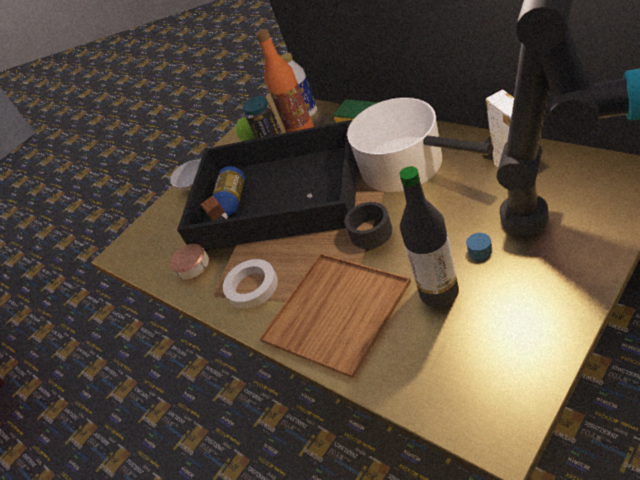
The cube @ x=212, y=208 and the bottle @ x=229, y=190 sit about 0.09 m from each other.
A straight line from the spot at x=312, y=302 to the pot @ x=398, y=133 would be 0.52 m long.
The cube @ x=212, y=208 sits 1.41 m from the camera.
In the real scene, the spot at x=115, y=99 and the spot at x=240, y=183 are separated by 2.37 m, point to point.
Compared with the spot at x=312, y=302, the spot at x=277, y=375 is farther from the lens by 0.66 m.
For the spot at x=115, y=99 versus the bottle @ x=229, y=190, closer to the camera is the bottle @ x=229, y=190.
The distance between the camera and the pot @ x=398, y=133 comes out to 1.50 m.
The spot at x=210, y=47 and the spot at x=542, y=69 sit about 3.04 m from each other.
